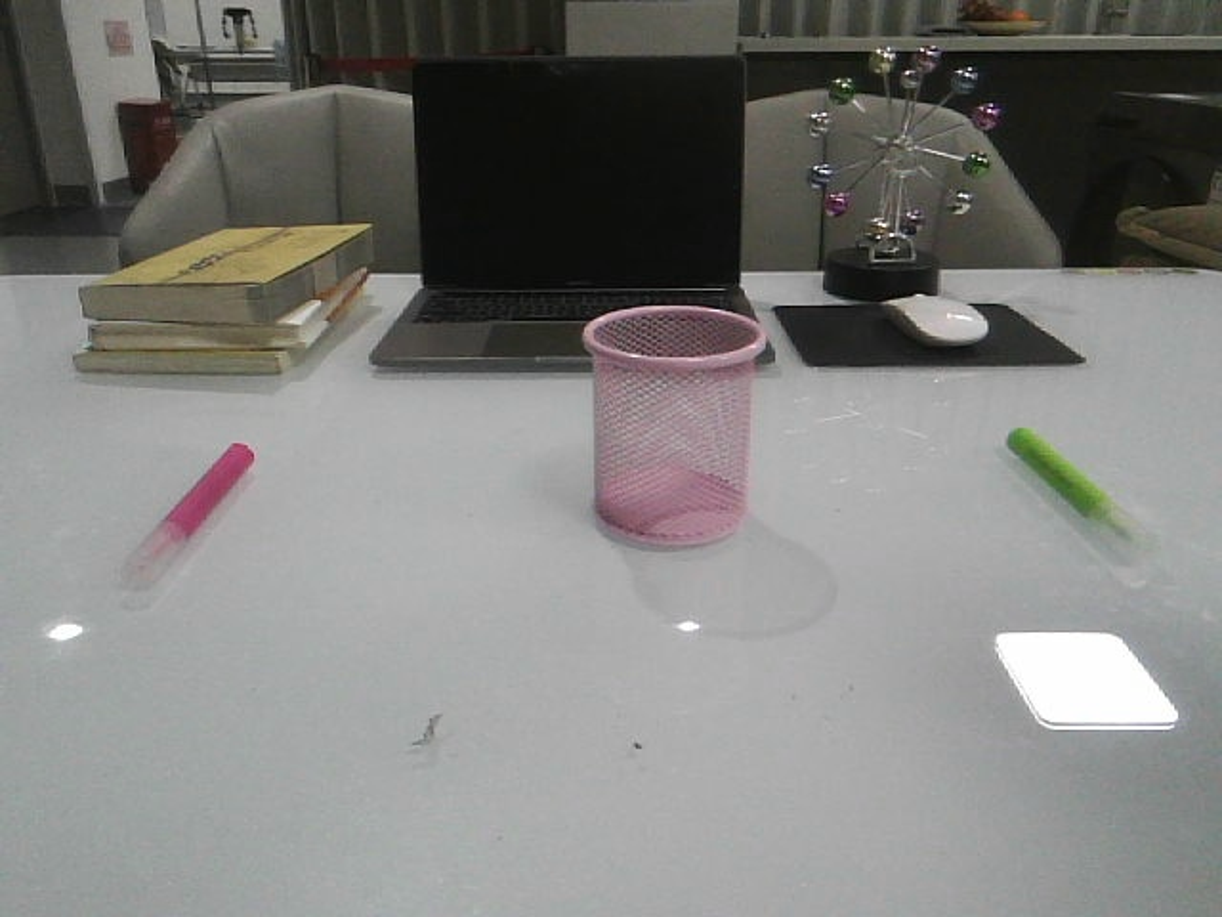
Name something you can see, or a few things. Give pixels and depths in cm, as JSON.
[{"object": "green highlighter pen", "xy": [1028, 447], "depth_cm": 53.5}, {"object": "pink highlighter pen", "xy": [205, 499], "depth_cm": 48.9}, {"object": "pink mesh pen holder", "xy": [673, 384], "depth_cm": 42.7}, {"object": "beige cushion at right", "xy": [1150, 237], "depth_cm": 164.3}, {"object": "ferris wheel desk toy", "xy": [905, 109], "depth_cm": 85.0}, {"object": "grey laptop computer", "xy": [554, 191], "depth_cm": 86.9}]
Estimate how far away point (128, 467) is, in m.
0.558
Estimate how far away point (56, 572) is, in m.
0.449
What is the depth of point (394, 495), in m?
0.523
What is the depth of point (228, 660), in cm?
38.8
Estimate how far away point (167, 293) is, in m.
0.686
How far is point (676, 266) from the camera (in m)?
0.879
